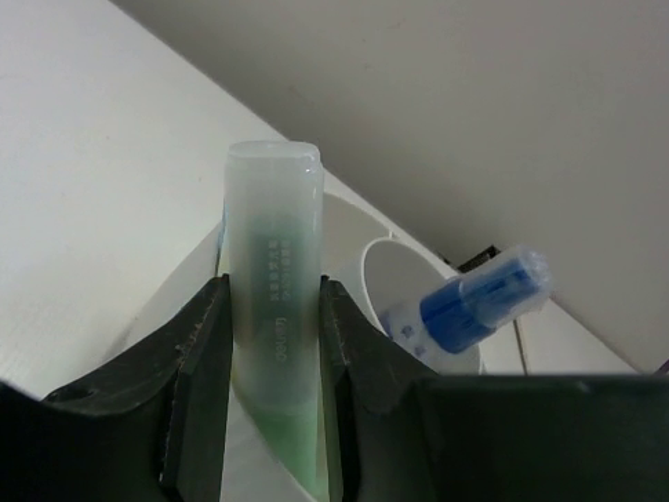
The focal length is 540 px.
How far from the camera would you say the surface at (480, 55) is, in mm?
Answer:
That's 463mm.
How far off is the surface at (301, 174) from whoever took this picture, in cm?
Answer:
Somewhere near 12.4cm.
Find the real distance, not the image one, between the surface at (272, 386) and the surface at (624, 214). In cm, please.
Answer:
Close to 52.4cm.
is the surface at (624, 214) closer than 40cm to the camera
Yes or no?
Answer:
no
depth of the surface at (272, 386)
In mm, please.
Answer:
The camera is 141mm from the surface at (272, 386).
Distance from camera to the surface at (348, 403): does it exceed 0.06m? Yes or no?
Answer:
yes
